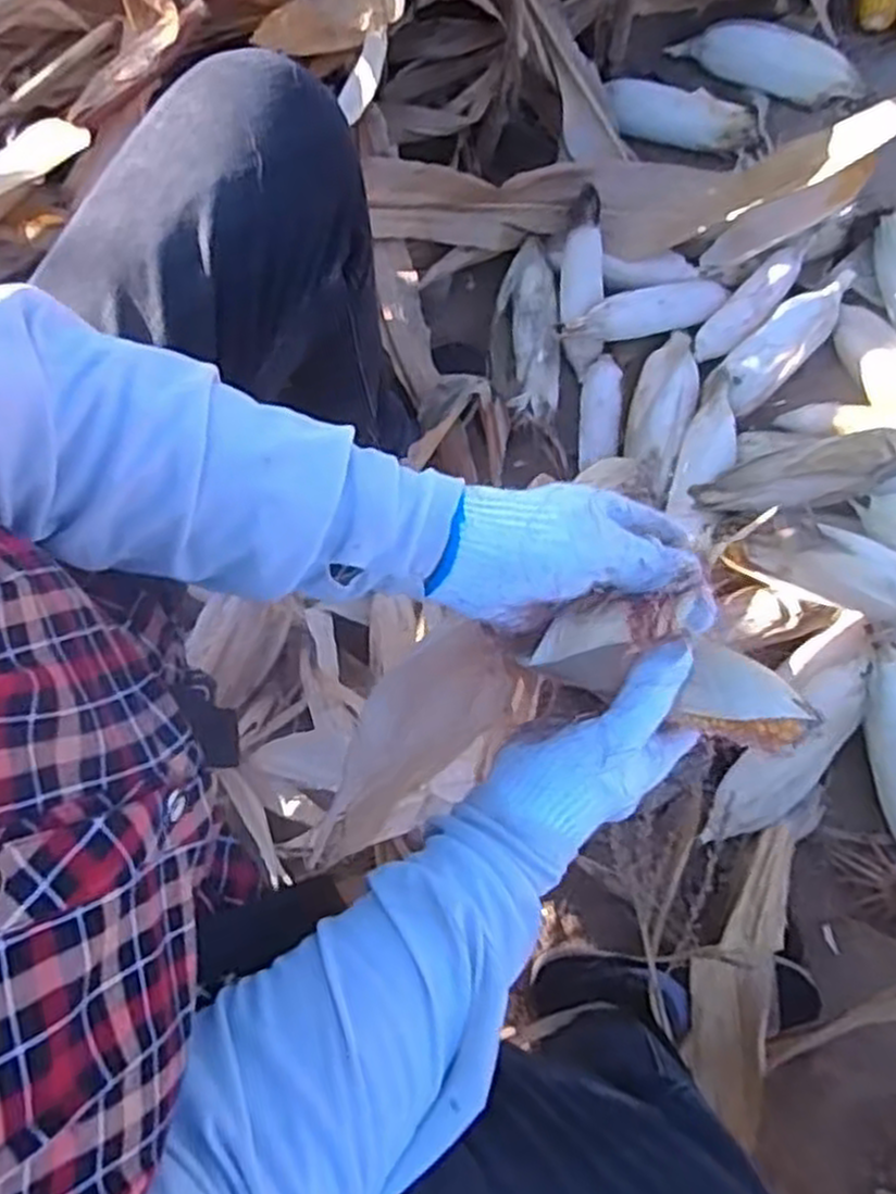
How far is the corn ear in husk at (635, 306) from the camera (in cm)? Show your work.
Endpoints: (566, 329), (726, 294)
Real size ≈ 18.0 cm
Size in pixels = sqrt((726 - 566)^2 + (329 - 294)^2) = 164 px
Focal length ≈ 850 px
Depth = focal length * real size / size in pixels = 850 * 18.0 / 164 = 93.3 cm
